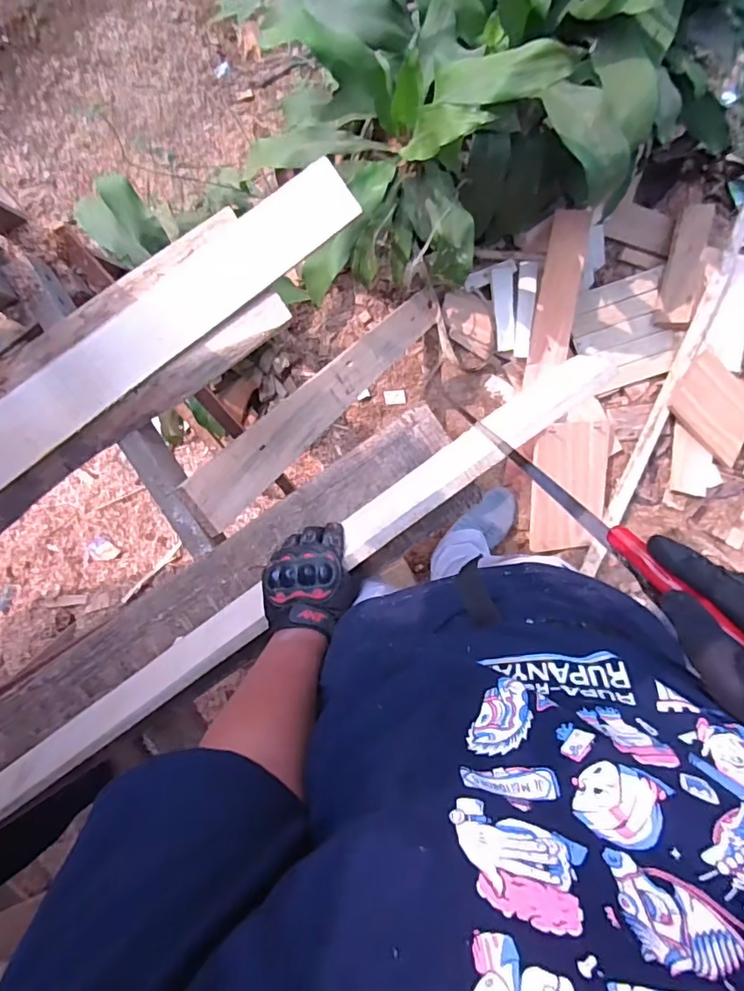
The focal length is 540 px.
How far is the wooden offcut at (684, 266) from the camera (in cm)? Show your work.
Edge pixels: (703, 203), (672, 329)
Real size ≈ 33.2 cm
Apparent size = √((703 − 672)² + (329 − 203)²) = 130 px
Distance = focal length × real size / apparent size = 540 × 33.2 / 130 = 137.9 cm
